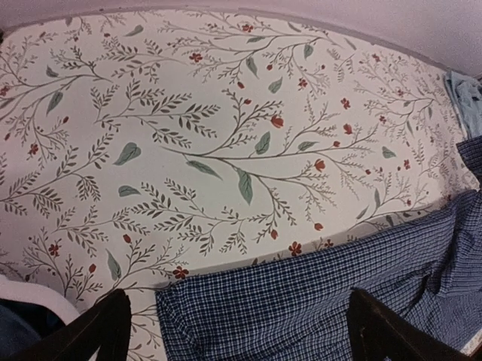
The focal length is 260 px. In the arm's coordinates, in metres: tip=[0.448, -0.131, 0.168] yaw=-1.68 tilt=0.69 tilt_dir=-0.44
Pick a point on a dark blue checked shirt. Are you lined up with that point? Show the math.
Dark blue checked shirt: pixel (280, 310)
Going straight down, the gripper lands at: (197, 258)
Error right in the image: about 0.079 m
Error up in the image: about -0.054 m
Image right, in the arm's axes = (cos(yaw), sin(yaw)) = (cos(-1.68), sin(-1.68)) = (-0.109, -0.994)
Image up, in the arm's axes = (-sin(yaw), cos(yaw)) = (0.994, -0.109)
Move = error right * image right + error up * image up = 0.079 * (-0.109, -0.994) + (-0.054) * (0.994, -0.109) = (-0.062, -0.073) m
Goal = tip + move = (0.448, -0.131) + (-0.062, -0.073) = (0.386, -0.204) m
Distance to move = sqrt((-0.062)^2 + (-0.073)^2) = 0.096 m
Lined up (within 0.02 m)? 0.096 >= 0.02, so no
